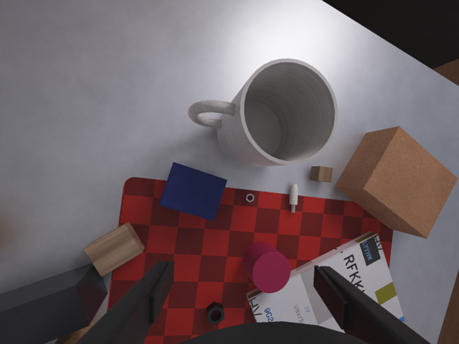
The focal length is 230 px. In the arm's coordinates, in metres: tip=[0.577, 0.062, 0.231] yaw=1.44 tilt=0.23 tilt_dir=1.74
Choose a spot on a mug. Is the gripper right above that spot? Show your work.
Mug: at (275, 116)
Spot straight below the gripper: (209, 218)
Error right in the picture ≈ 0.078 m
Error up in the picture ≈ 0.127 m
Picture right, in the arm's axes = (cos(yaw), sin(yaw)) = (cos(1.44), sin(1.44)) = (0.130, 0.991)
Picture up, in the arm's axes = (-sin(yaw), cos(yaw)) = (-0.991, 0.130)
Move = error right * picture right + error up * picture up = 0.078 * (0.130, 0.991) + 0.127 * (-0.991, 0.130) = (-0.116, 0.094) m
New position = tip + move = (0.577, 0.062) + (-0.116, 0.094) = (0.461, 0.156) m
Distance to move = sqrt((-0.116)^2 + 0.094^2) = 0.149 m
Lined up (within 0.02 m)? 0.149 >= 0.02, so no
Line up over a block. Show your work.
Block: at (192, 192)
Spot straight below the gripper: (209, 218)
Error right in the picture ≈ -0.023 m
Error up in the picture ≈ 0.035 m
Picture right, in the arm's axes = (cos(yaw), sin(yaw)) = (cos(1.44), sin(1.44)) = (0.130, 0.991)
Picture up, in the arm's axes = (-sin(yaw), cos(yaw)) = (-0.991, 0.130)
Move = error right * picture right + error up * picture up = -0.023 * (0.130, 0.991) + 0.035 * (-0.991, 0.130) = (-0.038, -0.018) m
New position = tip + move = (0.577, 0.062) + (-0.038, -0.018) = (0.539, 0.044) m
Distance to move = sqrt((-0.038)^2 + (-0.018)^2) = 0.042 m
Lined up before moving (within 0.02 m)? 0.042 >= 0.02, so no
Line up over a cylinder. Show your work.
Cylinder: at (266, 267)
Spot straight below the gripper: (209, 218)
Error right in the picture ≈ 0.058 m
Error up in the picture ≈ -0.045 m
Picture right, in the arm's axes = (cos(yaw), sin(yaw)) = (cos(1.44), sin(1.44)) = (0.130, 0.991)
Picture up, in the arm's axes = (-sin(yaw), cos(yaw)) = (-0.991, 0.130)
Move = error right * picture right + error up * picture up = 0.058 * (0.130, 0.991) + (-0.045) * (-0.991, 0.130) = (0.052, 0.052) m
New position = tip + move = (0.577, 0.062) + (0.052, 0.052) = (0.629, 0.114) m
Distance to move = sqrt(0.052^2 + 0.052^2) = 0.074 m
Lined up before moving (within 0.02 m)? 0.074 >= 0.02, so no
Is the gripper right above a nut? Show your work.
Nut: at (252, 199)
Spot straight below the gripper: (209, 218)
Error right in the picture ≈ 0.051 m
Error up in the picture ≈ 0.024 m
Picture right, in the arm's axes = (cos(yaw), sin(yaw)) = (cos(1.44), sin(1.44)) = (0.130, 0.991)
Picture up, in the arm's axes = (-sin(yaw), cos(yaw)) = (-0.991, 0.130)
Move = error right * picture right + error up * picture up = 0.051 * (0.130, 0.991) + 0.024 * (-0.991, 0.130) = (-0.017, 0.054) m
New position = tip + move = (0.577, 0.062) + (-0.017, 0.054) = (0.560, 0.116) m
Distance to move = sqrt((-0.017)^2 + 0.054^2) = 0.057 m
Lined up (within 0.02 m)? 0.057 >= 0.02, so no
